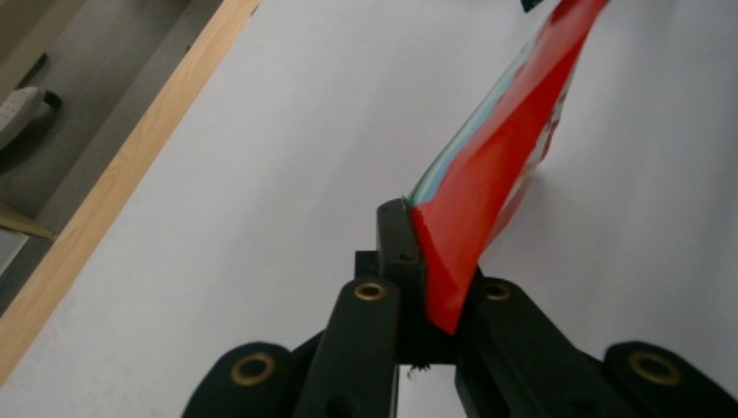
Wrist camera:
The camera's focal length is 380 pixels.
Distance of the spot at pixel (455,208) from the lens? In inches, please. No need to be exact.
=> 3 in
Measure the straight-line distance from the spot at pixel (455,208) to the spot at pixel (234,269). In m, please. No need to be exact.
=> 0.28 m
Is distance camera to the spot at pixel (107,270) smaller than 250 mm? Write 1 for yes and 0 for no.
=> 0
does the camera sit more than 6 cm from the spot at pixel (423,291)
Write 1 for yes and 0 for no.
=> 1
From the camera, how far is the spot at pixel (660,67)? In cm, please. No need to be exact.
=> 29 cm
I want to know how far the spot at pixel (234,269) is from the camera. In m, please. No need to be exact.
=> 0.32 m
